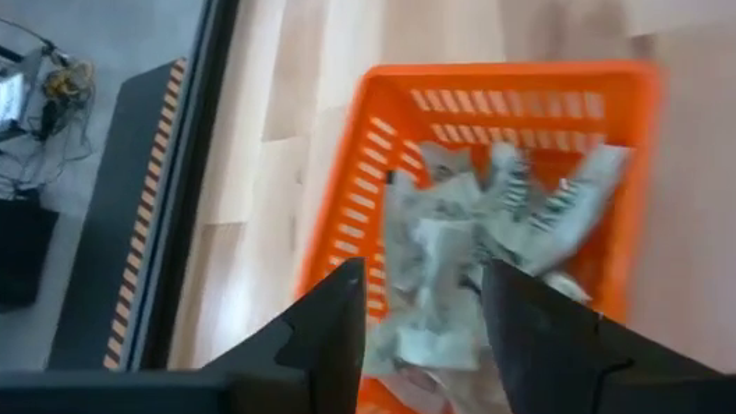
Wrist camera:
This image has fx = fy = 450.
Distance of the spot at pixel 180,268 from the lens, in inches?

Approximately 12.0 in.

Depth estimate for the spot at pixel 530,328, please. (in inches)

Roughly 3.1 in from the viewpoint.

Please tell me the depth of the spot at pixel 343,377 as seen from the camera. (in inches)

Roughly 3.0 in from the viewpoint.

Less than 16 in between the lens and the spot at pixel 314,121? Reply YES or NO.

YES

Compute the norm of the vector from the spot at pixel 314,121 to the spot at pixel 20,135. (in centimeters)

Best guess: 309.9 cm.

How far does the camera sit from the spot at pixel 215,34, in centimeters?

I'd estimate 34.6 cm.

